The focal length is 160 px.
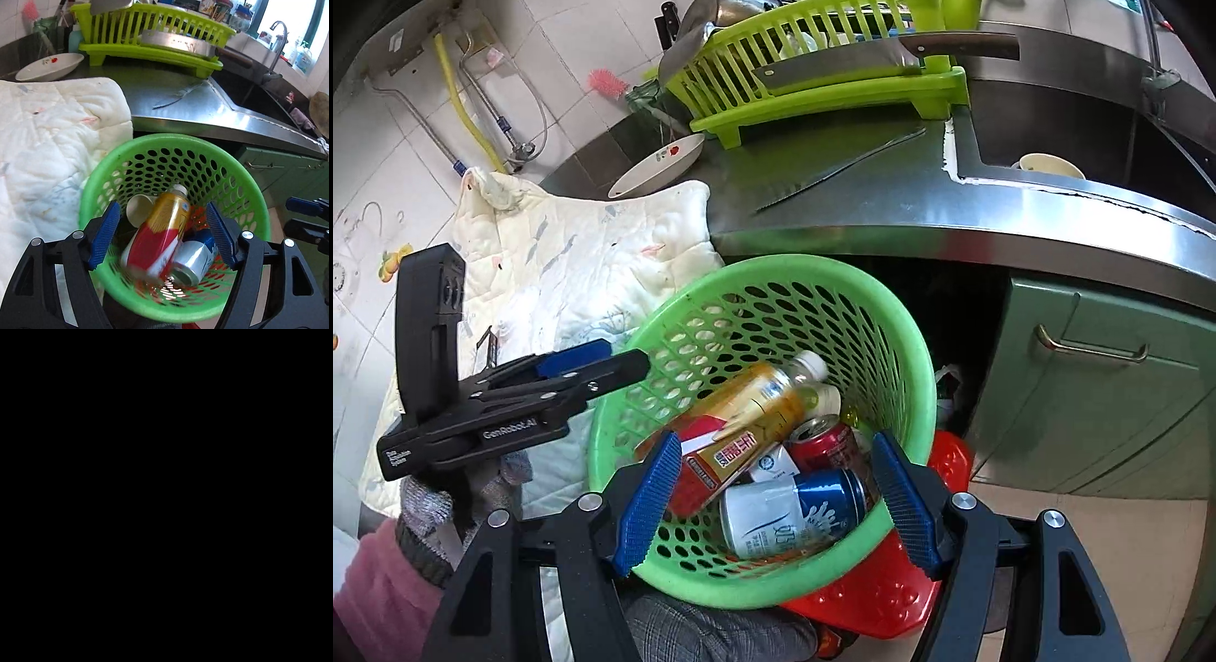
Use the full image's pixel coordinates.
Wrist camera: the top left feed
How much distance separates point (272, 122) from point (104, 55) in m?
0.49

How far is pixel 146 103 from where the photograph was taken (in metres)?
0.25

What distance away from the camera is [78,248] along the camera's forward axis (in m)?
0.06

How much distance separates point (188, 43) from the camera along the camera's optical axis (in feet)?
0.94

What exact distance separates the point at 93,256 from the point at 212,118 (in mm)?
274

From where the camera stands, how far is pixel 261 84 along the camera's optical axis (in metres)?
0.65

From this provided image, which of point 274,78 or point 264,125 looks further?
point 274,78

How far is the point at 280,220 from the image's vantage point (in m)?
1.04

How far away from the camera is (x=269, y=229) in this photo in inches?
7.36

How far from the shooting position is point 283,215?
102.1 cm

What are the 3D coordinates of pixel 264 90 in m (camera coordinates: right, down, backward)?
(0.506, -0.368, -0.600)

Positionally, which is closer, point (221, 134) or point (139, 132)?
point (139, 132)

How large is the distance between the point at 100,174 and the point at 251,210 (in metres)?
0.24

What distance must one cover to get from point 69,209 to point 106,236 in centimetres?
6.6

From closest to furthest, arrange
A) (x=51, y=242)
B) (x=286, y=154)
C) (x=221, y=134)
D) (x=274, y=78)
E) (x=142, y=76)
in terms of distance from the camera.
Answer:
(x=51, y=242), (x=221, y=134), (x=142, y=76), (x=286, y=154), (x=274, y=78)

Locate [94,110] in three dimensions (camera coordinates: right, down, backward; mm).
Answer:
(-95, -73, -186)

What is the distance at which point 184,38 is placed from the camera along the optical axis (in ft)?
0.90
